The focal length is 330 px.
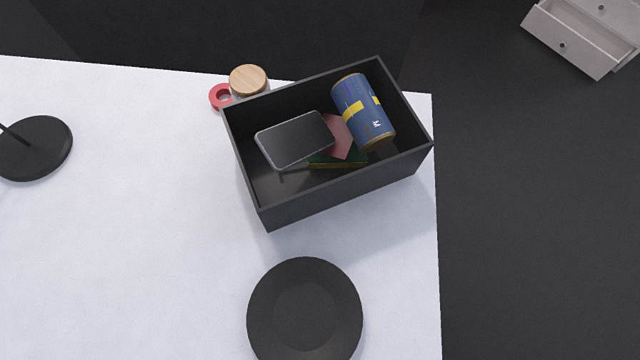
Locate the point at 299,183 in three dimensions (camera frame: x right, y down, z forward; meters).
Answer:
(-0.038, 0.007, 0.627)

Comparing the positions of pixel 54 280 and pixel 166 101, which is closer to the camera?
pixel 54 280

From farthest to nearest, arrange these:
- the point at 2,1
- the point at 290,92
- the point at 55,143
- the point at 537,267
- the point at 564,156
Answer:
the point at 2,1 → the point at 564,156 → the point at 537,267 → the point at 55,143 → the point at 290,92

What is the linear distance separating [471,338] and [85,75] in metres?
1.431

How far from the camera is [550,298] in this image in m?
1.277

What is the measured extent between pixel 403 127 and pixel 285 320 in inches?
15.25

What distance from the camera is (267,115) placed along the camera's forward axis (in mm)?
618

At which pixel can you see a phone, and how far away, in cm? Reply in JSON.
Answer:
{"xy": [294, 140], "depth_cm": 54.7}

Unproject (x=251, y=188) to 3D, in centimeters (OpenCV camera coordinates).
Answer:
(-10.3, 1.2, 49.6)

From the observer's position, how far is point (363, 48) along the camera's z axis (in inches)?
42.67

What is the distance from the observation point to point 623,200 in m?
1.442

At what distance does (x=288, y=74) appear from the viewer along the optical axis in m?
1.237

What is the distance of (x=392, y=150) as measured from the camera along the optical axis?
658 millimetres

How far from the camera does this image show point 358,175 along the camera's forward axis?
517 mm

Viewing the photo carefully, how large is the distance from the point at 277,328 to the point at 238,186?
260 millimetres

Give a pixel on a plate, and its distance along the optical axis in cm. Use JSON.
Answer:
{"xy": [304, 312], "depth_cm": 53.7}

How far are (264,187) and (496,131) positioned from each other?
4.455ft

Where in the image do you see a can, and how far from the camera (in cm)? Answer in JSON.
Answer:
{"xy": [362, 113], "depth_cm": 53.0}

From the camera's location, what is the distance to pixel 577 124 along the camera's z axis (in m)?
1.593

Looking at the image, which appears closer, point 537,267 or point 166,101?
point 166,101
